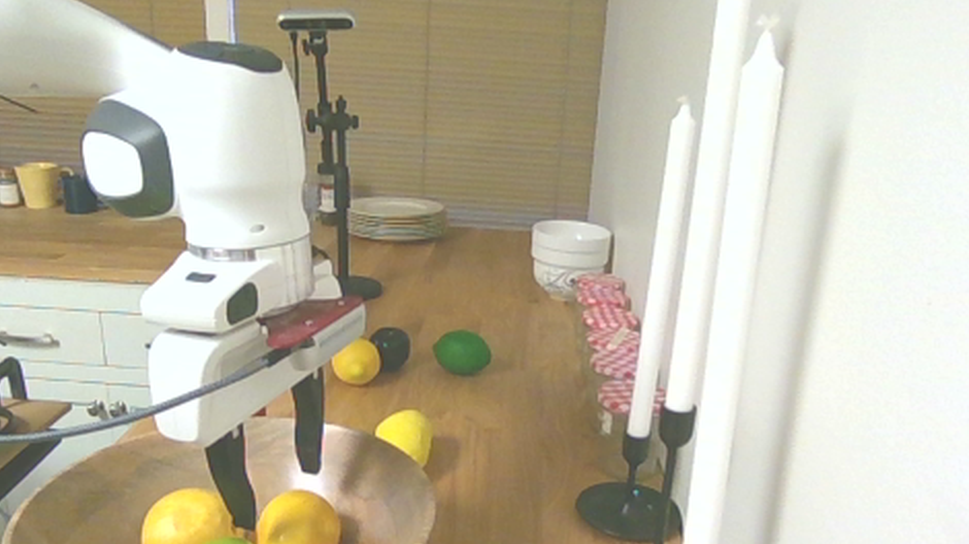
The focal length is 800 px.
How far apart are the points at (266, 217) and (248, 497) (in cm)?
21.2
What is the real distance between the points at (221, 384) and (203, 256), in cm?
8.8
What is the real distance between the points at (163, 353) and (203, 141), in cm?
14.0
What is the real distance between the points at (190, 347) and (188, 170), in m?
0.12
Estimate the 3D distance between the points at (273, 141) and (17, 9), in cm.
29.3
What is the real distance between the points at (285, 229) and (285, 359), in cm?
11.0
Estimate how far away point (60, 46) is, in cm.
67.2
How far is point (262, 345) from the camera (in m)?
0.59
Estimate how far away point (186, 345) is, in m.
0.52
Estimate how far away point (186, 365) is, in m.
0.52
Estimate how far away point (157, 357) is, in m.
0.53
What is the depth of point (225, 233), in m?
0.54
